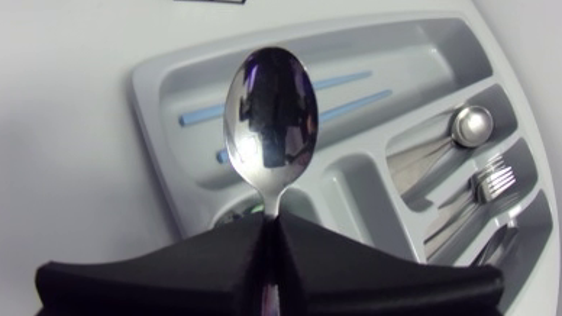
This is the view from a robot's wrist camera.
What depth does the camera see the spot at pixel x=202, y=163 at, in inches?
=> 7.8 in
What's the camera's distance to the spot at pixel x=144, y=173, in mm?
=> 183 mm
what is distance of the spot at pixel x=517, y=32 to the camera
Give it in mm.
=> 464 mm
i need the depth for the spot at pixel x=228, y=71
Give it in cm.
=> 20.3 cm
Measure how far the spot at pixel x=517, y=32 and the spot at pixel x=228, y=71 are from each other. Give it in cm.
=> 57.0 cm
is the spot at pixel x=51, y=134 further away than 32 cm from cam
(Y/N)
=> N
